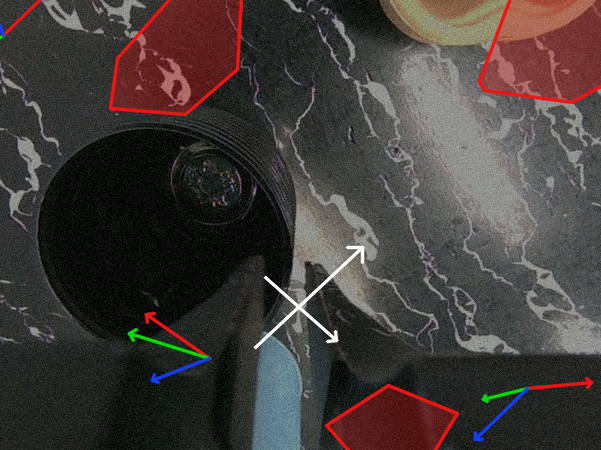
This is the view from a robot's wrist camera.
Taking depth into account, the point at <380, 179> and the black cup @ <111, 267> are 0.174 m apart.
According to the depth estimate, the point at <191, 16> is 0.267 m from the camera.
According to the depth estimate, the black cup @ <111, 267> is 0.193 m from the camera.
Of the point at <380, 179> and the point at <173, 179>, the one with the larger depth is the point at <380, 179>.
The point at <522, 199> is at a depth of 0.303 m.
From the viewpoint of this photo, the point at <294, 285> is 0.322 m away.
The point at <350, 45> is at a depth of 0.273 m.
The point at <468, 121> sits 0.287 m from the camera.
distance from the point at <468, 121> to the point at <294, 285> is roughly 0.156 m
